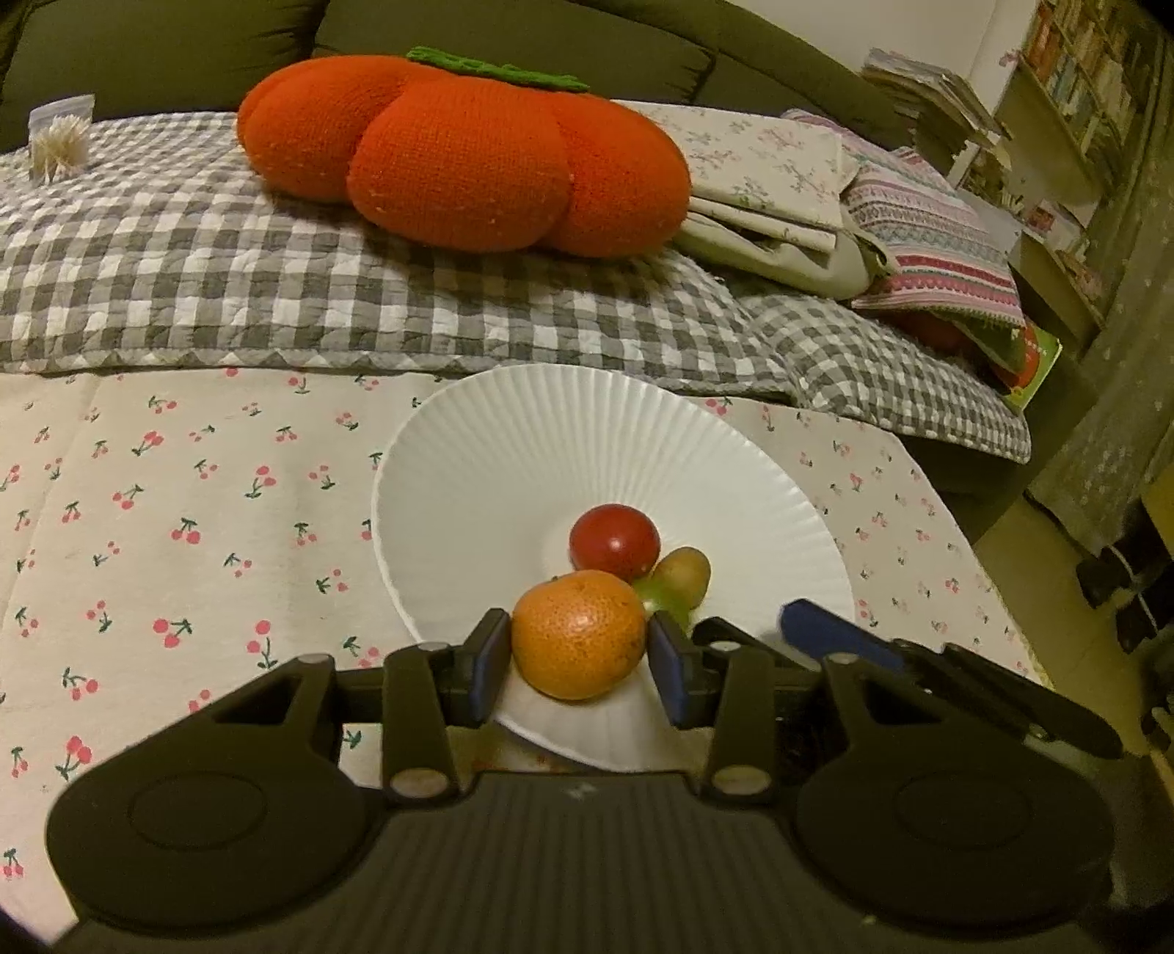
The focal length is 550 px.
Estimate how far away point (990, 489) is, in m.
0.72
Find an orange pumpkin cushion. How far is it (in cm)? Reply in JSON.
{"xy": [470, 164], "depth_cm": 24.9}
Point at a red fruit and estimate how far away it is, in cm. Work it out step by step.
Location: (613, 538)
Edge pixels: (571, 530), (659, 551)
Span in pixels = sqrt((659 - 571)**2 + (551 - 530)**2) = 90 px
Real span ~ 3.8 cm
Distance = focal length * real span / span in pixels = 550 * 3.8 / 90 = 23.2 cm
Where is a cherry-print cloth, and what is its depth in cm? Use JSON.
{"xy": [185, 521], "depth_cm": 18.8}
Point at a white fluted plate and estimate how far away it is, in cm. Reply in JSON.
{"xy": [486, 478], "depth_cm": 23.5}
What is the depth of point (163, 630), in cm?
15.5
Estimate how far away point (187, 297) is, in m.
0.23
